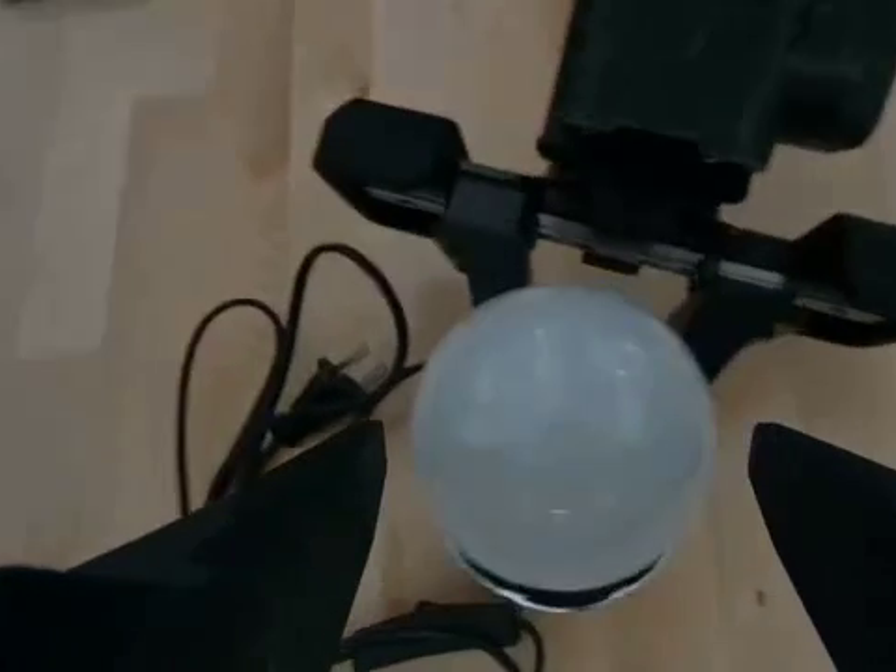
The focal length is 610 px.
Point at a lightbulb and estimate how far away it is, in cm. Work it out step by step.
Location: (560, 448)
Endpoints: (430, 492), (708, 393)
Size in pixels = sqrt((708 - 430)^2 + (492 - 393)^2) = 295 px
Actual size: about 5.2 cm
Depth = focal length * actual size / size in pixels = 610 * 5.2 / 295 = 10.8 cm
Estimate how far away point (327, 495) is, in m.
0.081
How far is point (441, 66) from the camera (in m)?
0.295
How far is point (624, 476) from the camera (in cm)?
9.9
